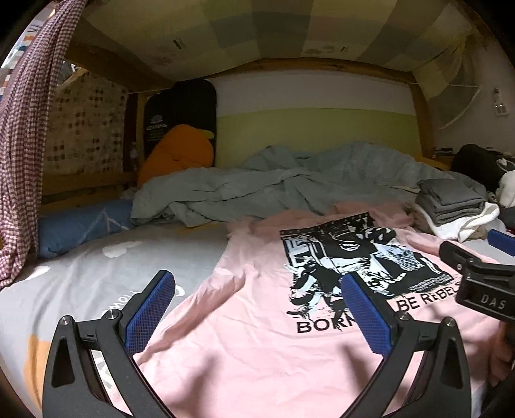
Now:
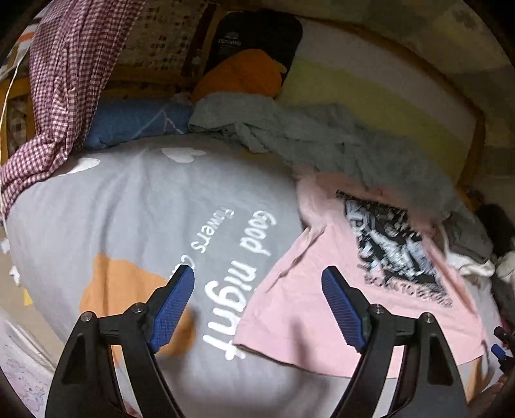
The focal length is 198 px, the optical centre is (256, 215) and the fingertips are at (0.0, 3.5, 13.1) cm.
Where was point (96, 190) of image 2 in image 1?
[39, 290]
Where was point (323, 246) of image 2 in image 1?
[237, 303]
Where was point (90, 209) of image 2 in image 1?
[32, 305]
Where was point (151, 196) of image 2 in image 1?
[75, 290]
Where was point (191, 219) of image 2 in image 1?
[98, 305]
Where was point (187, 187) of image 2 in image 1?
[108, 277]
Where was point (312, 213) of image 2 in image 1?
[225, 271]
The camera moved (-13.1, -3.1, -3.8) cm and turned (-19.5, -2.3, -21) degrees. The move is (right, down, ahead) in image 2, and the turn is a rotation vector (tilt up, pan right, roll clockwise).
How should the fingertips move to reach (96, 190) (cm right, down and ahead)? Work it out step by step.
In image 1: (39, 290)
Lens distortion: too large to triangulate
Depth ≈ 21.6 cm
Right of the camera ≈ -23.1 cm
Down from the camera ≈ -3.6 cm
From the fingertips = (right, down, depth) - fingertips = (-23.1, -3.6, 21.6) - (0.0, 3.5, 13.1) = (-23.1, -7.1, 8.5) cm
Would the fingertips close on that exact spot? no
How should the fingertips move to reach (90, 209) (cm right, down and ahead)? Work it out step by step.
In image 1: (32, 305)
Lens distortion: too large to triangulate
Depth ≈ 18.3 cm
Right of the camera ≈ -20.7 cm
Down from the camera ≈ -0.7 cm
From the fingertips = (right, down, depth) - fingertips = (-20.7, -0.7, 18.3) - (0.0, 3.5, 13.1) = (-20.7, -4.2, 5.2) cm
Would the fingertips close on that exact spot? no
